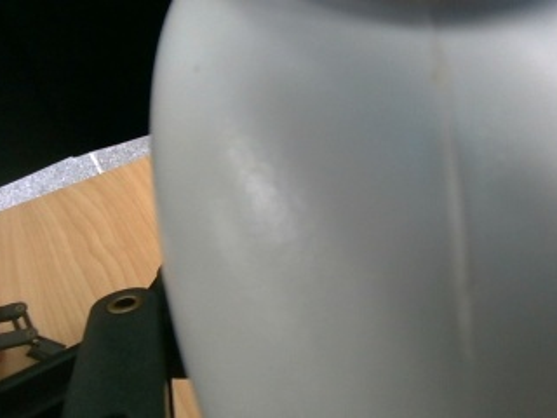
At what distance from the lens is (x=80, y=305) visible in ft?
1.232

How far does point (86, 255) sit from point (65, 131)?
97.1 centimetres

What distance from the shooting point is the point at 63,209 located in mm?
464

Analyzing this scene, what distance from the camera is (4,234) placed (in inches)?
17.41

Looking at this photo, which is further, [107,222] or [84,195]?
[84,195]

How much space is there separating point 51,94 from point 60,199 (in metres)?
0.827

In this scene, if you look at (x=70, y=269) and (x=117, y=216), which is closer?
(x=70, y=269)

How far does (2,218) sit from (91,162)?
42.21 inches

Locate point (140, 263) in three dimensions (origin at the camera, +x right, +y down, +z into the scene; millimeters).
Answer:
(-144, 57, 406)

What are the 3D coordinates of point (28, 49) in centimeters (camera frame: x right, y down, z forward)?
(-65.5, -42.0, 103.6)

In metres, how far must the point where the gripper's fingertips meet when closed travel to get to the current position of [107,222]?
0.398

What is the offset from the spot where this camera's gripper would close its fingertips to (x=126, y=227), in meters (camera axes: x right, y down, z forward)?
(-0.188, 0.014, 0.330)

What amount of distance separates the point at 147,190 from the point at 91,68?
837mm

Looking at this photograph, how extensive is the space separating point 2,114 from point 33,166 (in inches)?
7.71

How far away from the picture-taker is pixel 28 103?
1.116 m

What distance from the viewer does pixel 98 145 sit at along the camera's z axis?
1318 mm

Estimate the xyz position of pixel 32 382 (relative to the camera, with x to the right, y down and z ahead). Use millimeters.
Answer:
(-183, 129, 293)

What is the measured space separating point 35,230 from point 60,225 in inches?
1.00

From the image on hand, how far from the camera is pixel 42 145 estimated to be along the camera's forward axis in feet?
3.969

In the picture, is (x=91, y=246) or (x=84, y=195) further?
(x=84, y=195)

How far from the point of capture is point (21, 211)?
46.5cm

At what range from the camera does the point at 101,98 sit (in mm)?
1199

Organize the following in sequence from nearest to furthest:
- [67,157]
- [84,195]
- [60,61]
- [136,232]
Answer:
[136,232] → [84,195] → [60,61] → [67,157]

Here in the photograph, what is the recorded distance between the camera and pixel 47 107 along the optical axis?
1.151 m

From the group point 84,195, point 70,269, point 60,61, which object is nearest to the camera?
point 70,269

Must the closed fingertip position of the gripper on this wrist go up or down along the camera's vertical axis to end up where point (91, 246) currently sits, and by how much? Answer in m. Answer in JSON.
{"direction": "down", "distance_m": 0.034}
